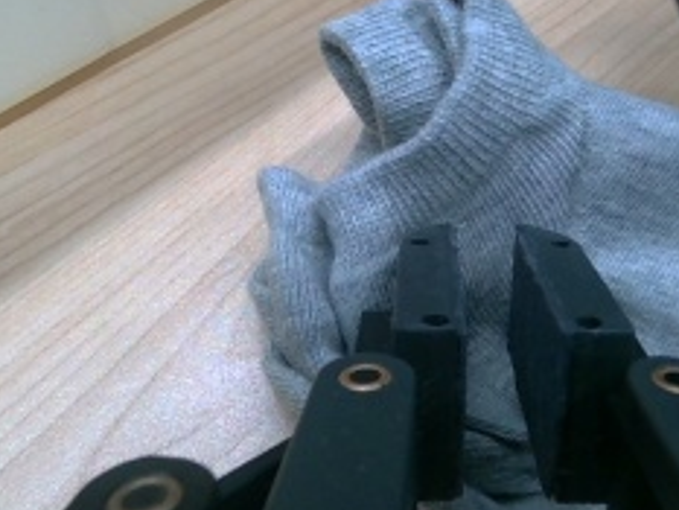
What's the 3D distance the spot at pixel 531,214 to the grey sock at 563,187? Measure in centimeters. 0.7 cm
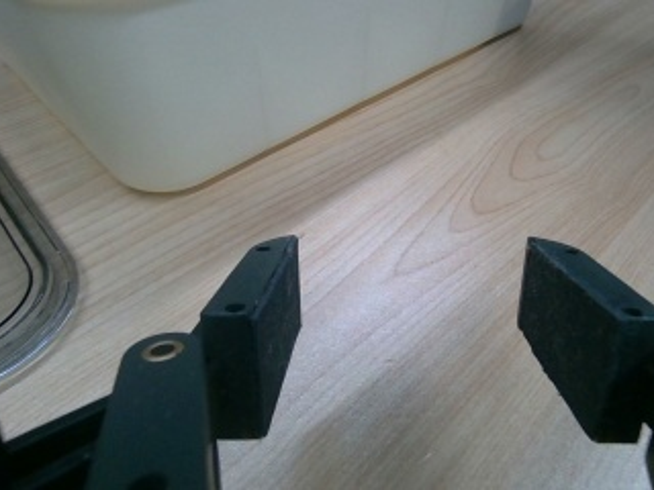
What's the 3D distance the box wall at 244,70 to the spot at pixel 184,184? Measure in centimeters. 4.9 cm
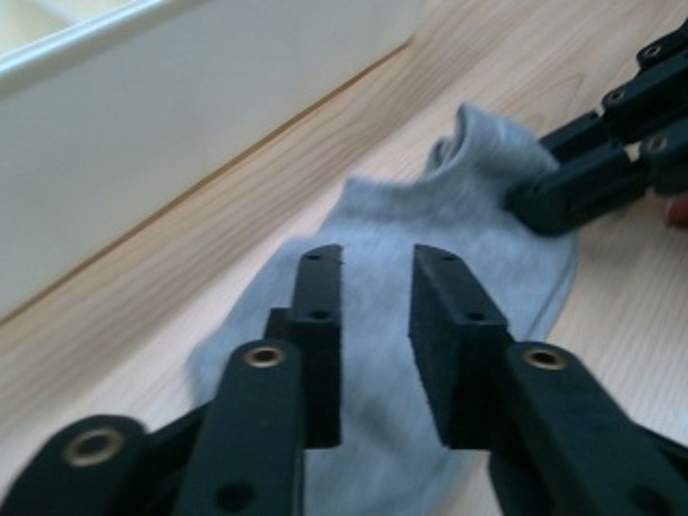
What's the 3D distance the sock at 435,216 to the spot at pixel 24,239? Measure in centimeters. 13.7 cm
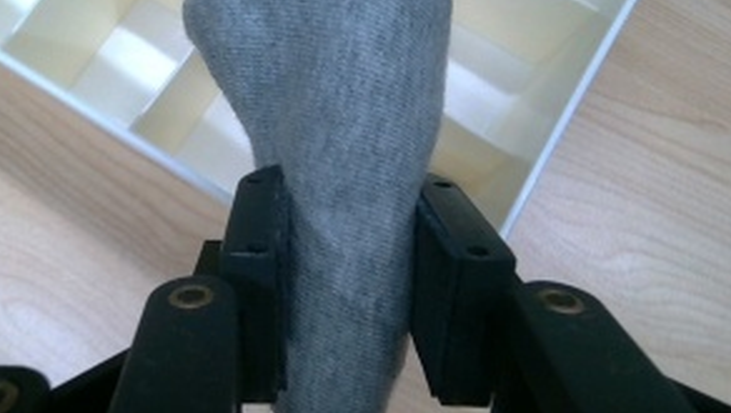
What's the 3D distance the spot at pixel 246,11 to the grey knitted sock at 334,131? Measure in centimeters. 2.6 cm
